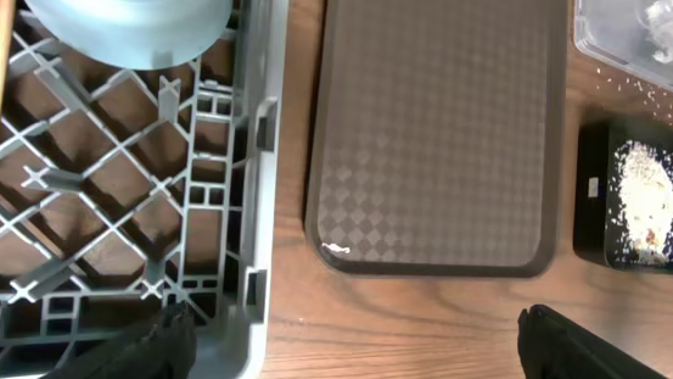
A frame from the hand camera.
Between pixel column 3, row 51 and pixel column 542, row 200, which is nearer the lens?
pixel column 3, row 51
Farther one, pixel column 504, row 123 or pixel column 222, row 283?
pixel column 504, row 123
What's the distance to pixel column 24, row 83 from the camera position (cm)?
26.1
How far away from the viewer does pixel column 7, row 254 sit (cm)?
25.2
